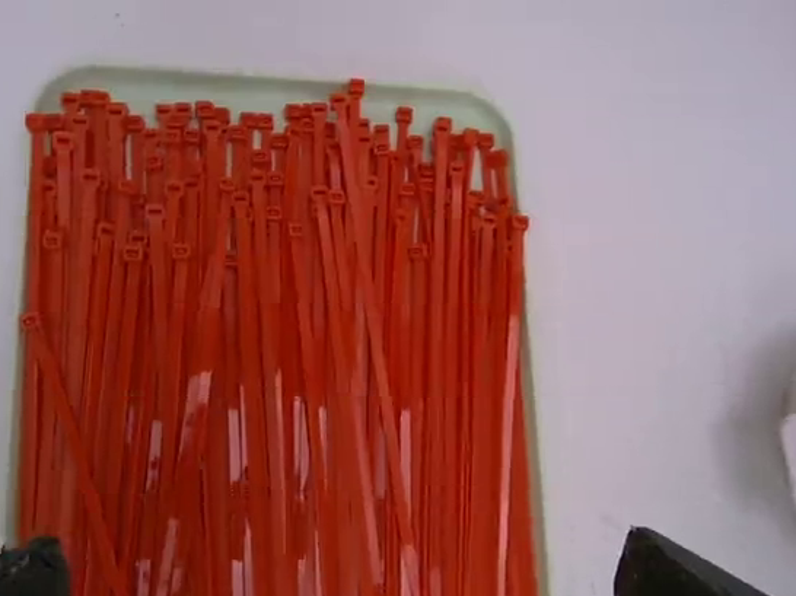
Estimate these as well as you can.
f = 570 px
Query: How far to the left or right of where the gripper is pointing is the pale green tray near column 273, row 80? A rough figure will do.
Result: 0.04 meters to the left
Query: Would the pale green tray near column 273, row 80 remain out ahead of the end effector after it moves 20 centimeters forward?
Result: yes
